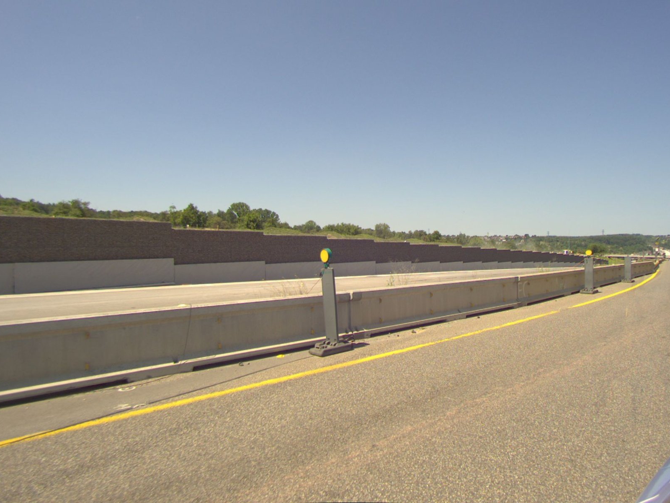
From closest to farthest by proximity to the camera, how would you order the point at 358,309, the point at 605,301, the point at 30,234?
the point at 358,309, the point at 605,301, the point at 30,234

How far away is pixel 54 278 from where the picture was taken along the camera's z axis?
30.1 meters

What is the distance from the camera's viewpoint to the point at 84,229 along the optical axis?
31.7 metres

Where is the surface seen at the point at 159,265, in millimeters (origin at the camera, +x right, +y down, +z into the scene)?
(-14668, 1098, 35678)

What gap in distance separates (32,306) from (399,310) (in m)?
19.7

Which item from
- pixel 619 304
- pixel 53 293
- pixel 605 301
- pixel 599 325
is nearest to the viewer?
pixel 599 325

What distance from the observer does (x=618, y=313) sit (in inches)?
373

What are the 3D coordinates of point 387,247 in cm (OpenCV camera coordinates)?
(798, -56, 6184)

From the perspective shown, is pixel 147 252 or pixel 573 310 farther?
pixel 147 252

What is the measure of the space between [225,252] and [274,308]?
118 ft

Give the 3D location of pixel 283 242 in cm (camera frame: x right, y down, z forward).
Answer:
(-564, -92, 4633)

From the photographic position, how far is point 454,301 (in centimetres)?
896

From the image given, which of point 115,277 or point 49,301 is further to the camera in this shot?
point 115,277

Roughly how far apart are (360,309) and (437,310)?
2200 millimetres

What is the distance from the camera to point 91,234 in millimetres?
32073

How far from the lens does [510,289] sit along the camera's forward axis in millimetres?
10533

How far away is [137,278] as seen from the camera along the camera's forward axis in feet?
113

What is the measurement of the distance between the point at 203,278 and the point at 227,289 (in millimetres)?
10499

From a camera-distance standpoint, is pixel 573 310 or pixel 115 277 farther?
pixel 115 277

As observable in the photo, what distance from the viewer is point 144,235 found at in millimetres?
35017

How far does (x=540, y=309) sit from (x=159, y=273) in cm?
3234

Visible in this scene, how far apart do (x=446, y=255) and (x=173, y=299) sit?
60.8 meters

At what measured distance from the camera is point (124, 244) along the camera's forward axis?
111 ft
